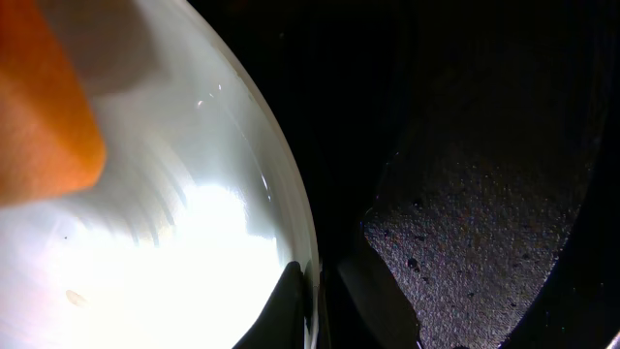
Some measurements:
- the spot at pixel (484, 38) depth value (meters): 0.077
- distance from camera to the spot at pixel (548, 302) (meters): 0.100
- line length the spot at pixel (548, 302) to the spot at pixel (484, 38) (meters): 0.086
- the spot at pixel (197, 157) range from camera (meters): 0.095
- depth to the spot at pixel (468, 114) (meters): 0.084
